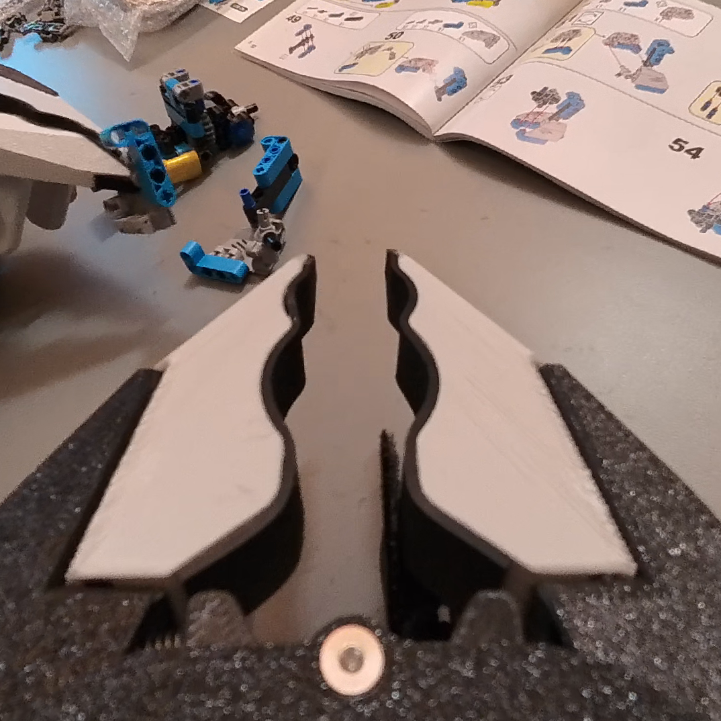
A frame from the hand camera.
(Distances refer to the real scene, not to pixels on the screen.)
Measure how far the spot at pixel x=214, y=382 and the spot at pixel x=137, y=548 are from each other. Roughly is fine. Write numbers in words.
Three centimetres.
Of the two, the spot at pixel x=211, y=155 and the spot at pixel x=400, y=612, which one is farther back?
The spot at pixel x=211, y=155.
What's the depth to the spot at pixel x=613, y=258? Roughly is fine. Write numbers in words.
Twenty-one centimetres.
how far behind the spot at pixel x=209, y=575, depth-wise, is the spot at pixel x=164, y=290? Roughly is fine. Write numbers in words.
Nineteen centimetres.
